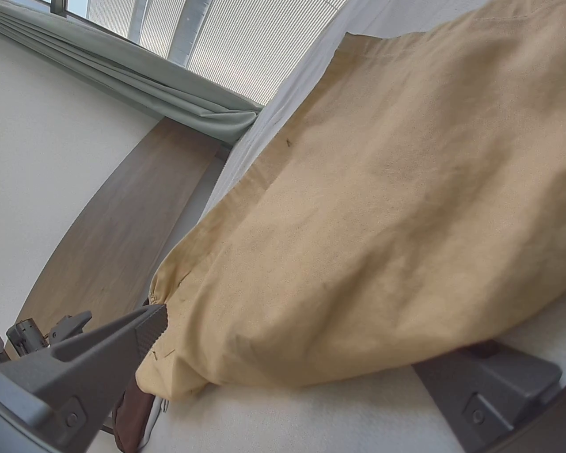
More than 12 centimetres between the camera and the point at (250, 357)?
A: Yes
B: No
Answer:
B
How much distance separates the camera from the point at (262, 8)?
A: 165.6 centimetres
B: 38.2 centimetres
C: 79.6 centimetres
D: 344.6 centimetres
Answer:
C
Work out how far the point at (255, 251) is from the camera's viewpoint.
A: 12.5 centimetres
B: 6.4 centimetres
C: 24.4 centimetres
Answer:
A
What's the distance from my viewpoint to the point at (94, 53)?
A: 16.7 centimetres
B: 36.0 centimetres
C: 77.9 centimetres
D: 7.7 centimetres
Answer:
C
Need to know the nearer one: the point at (416, 22) or the point at (257, 100).
A: the point at (416, 22)
B: the point at (257, 100)
Answer:
A
